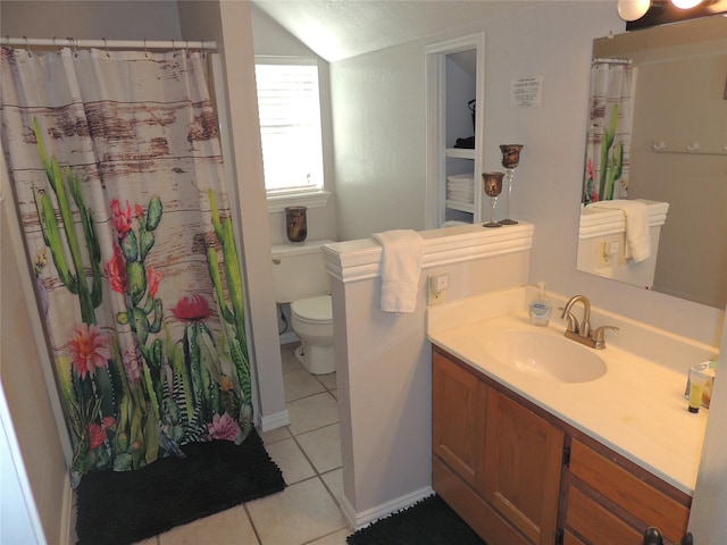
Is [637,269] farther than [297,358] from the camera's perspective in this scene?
No

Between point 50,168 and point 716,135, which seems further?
point 50,168

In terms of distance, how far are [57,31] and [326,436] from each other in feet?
8.67

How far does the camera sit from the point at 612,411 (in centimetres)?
145

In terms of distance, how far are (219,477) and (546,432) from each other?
1.57 metres

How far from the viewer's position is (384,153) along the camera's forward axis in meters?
3.22

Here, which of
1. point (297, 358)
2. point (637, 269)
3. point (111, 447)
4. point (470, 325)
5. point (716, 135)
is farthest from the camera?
point (297, 358)

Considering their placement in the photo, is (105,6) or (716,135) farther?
(105,6)

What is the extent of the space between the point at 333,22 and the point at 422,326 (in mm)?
1976

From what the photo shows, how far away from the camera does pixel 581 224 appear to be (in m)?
1.92

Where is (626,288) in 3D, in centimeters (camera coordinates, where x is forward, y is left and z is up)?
(180, -91, -6)

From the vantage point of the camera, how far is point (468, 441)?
1909mm

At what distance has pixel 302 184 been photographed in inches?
150

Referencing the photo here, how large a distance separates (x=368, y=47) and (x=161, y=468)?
2584 mm

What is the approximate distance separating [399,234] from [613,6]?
3.28 feet

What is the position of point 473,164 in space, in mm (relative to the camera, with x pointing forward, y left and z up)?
(2795, -593, 586)

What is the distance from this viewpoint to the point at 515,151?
6.57 ft

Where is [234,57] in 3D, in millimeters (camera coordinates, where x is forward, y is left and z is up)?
(2314, 577, 964)

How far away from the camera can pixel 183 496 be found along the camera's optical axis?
7.55ft

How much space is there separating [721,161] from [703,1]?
444 millimetres

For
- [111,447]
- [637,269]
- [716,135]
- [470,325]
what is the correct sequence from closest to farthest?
[716,135] → [637,269] → [470,325] → [111,447]

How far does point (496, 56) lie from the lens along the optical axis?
2.11 meters

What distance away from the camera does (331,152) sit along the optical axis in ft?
12.5
